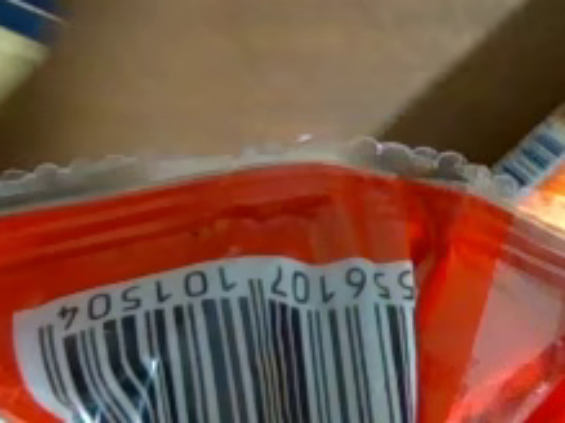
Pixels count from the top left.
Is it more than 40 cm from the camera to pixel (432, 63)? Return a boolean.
false
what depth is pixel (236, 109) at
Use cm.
18.9 cm
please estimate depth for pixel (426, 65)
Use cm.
19.0 cm
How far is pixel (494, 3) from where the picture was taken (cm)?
18.7 cm
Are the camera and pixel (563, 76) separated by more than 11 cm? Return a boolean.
true
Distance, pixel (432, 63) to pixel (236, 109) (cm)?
4.6 cm
